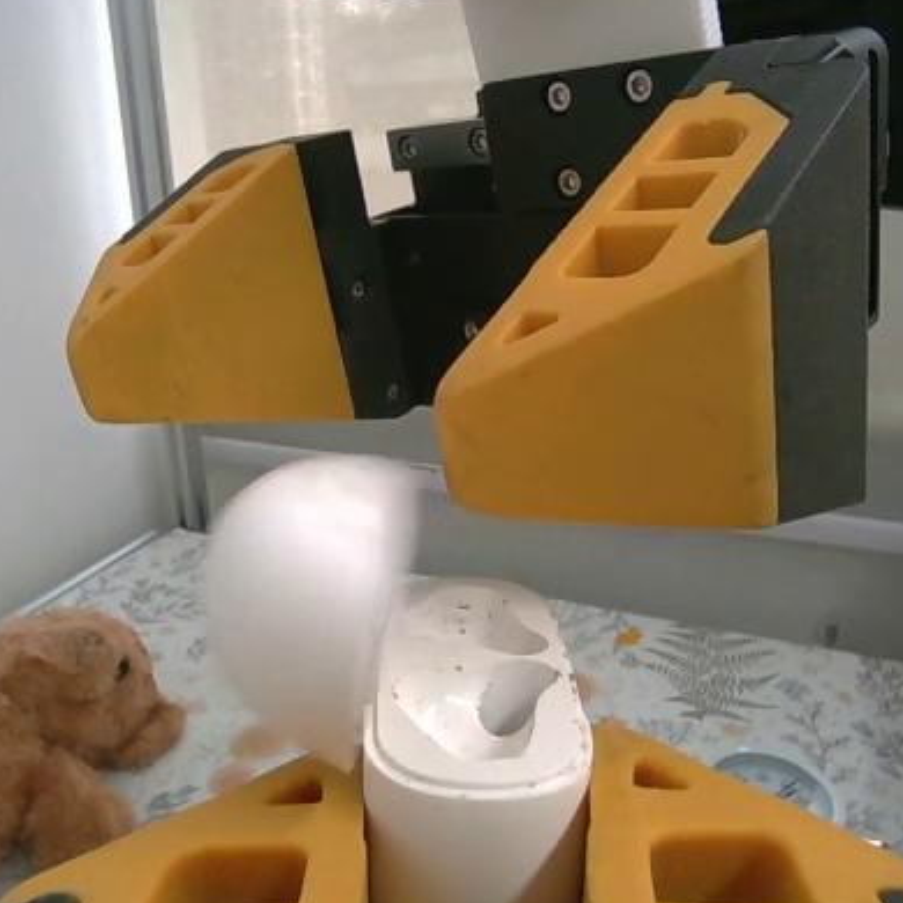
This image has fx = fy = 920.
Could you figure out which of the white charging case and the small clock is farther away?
The small clock
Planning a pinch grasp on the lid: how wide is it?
1.7 centimetres
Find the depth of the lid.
7.7 centimetres
